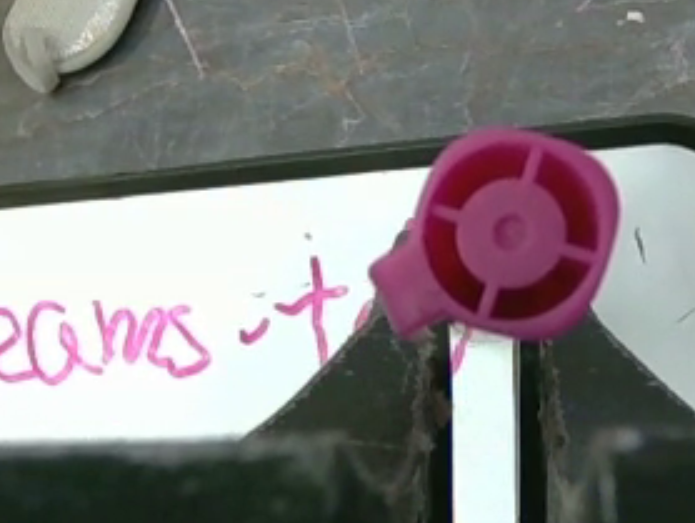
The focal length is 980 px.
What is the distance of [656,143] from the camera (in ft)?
0.61

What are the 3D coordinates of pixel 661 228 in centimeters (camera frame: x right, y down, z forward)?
(6.3, -0.6, 19.2)

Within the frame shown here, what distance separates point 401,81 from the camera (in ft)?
1.37

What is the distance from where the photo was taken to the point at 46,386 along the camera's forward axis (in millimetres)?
282

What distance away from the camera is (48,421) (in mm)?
286

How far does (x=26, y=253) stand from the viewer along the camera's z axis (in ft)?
0.89

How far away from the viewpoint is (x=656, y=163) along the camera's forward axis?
0.616ft

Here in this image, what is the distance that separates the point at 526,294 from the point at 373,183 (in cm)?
13.8

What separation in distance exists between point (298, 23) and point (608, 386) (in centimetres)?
39.0

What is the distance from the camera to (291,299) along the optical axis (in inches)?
9.39

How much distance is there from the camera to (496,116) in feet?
1.27

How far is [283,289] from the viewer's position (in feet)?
0.78

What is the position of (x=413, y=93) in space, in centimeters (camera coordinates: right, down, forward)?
(2.8, -7.1, 41.3)

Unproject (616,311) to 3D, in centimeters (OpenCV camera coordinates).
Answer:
(5.7, 1.1, 20.3)
